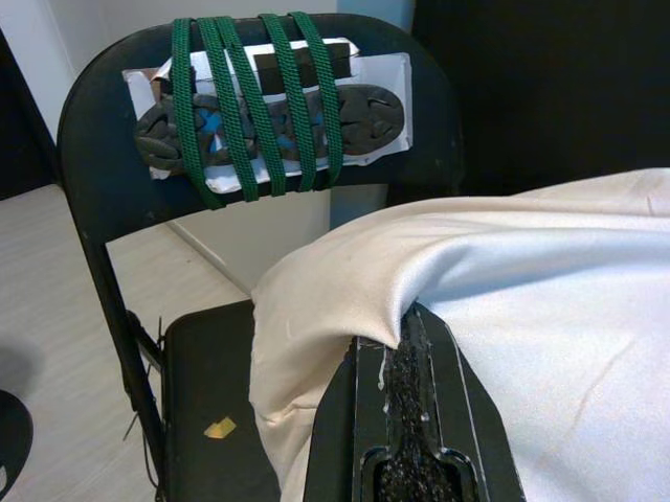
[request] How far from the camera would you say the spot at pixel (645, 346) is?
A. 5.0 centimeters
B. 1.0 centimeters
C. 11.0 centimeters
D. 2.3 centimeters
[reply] C
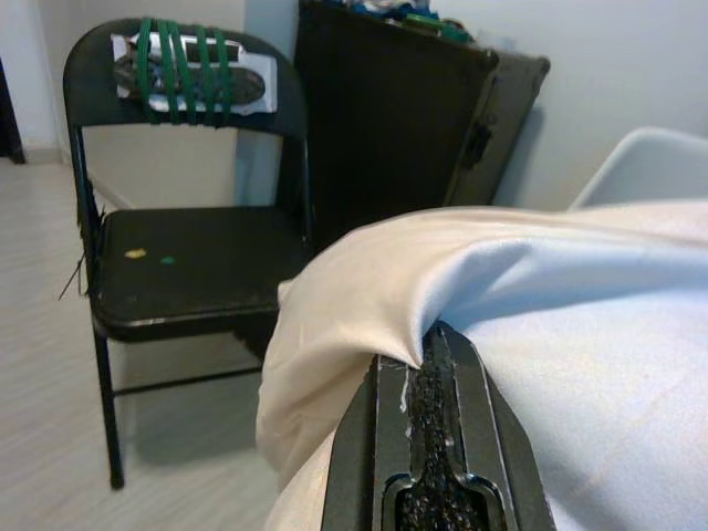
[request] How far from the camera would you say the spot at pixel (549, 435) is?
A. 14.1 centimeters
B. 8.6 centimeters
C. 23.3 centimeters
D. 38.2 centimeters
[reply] B
